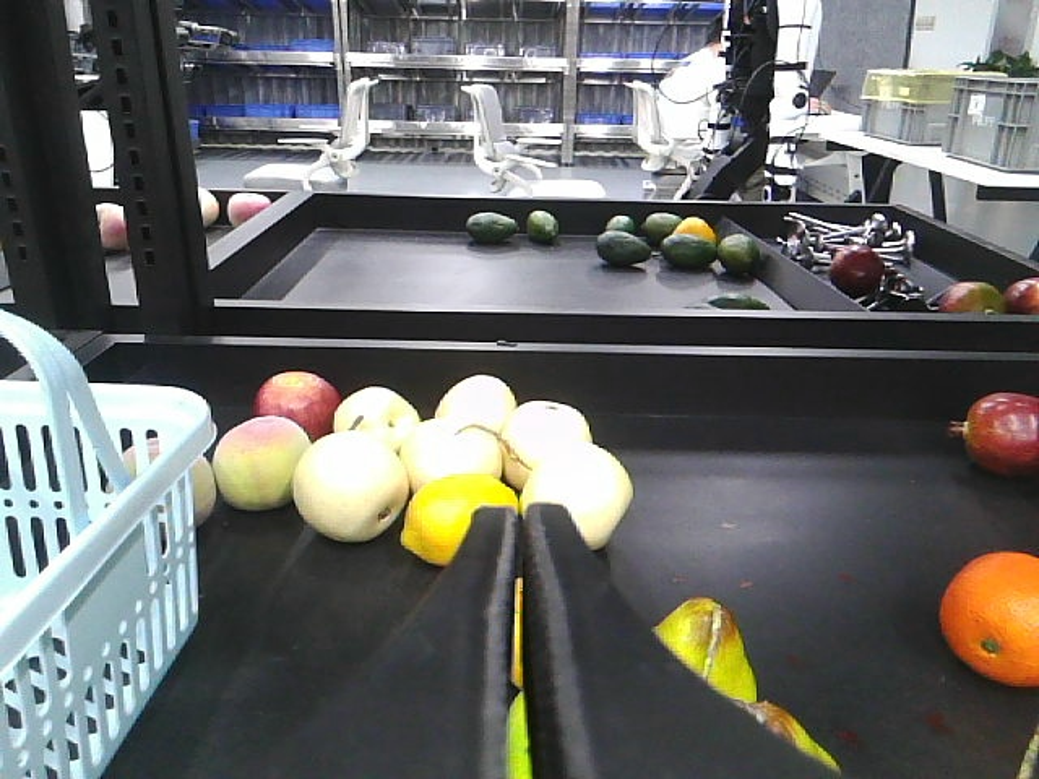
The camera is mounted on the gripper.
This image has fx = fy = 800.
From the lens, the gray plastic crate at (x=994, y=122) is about 83.0 in away.
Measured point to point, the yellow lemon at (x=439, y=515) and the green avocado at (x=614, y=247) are 34.1 in apart.
